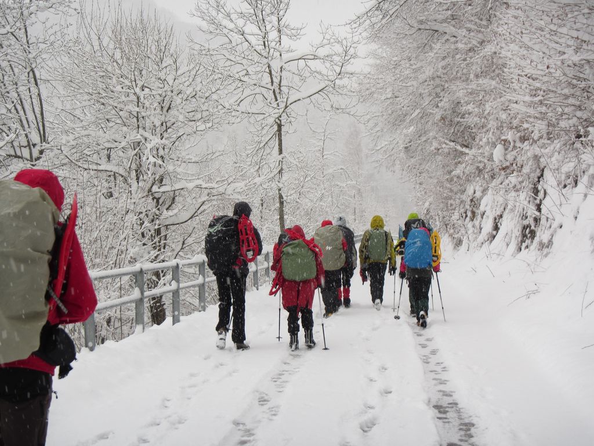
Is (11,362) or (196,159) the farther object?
(196,159)

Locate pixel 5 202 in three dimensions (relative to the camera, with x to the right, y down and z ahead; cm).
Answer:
(-144, -10, 228)

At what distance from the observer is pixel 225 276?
7020mm

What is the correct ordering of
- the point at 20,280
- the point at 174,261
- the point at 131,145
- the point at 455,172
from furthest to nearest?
the point at 455,172 > the point at 131,145 > the point at 174,261 > the point at 20,280

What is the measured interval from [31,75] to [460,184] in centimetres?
1716

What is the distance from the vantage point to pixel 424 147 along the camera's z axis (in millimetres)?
20828

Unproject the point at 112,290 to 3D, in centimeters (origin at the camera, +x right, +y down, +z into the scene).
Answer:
(-428, 157, 1070)

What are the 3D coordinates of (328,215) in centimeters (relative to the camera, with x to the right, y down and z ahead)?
(249, -62, 3641)

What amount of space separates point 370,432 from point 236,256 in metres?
3.52

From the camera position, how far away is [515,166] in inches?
517

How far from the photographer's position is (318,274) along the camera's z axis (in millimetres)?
7551

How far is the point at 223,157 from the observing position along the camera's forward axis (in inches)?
707

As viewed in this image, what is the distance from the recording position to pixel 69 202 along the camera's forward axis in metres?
10.8

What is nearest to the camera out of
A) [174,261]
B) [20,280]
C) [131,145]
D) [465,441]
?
[20,280]

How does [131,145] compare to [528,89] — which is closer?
[528,89]

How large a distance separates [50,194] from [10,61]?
11.2 metres

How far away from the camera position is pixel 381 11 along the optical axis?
1130cm

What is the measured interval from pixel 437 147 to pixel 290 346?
14.2 metres

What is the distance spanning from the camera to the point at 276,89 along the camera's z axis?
16031mm

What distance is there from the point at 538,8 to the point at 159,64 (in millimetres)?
10135

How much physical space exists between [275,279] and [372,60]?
1906 cm

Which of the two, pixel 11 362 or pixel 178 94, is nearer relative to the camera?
pixel 11 362

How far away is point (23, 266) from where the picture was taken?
2215 mm
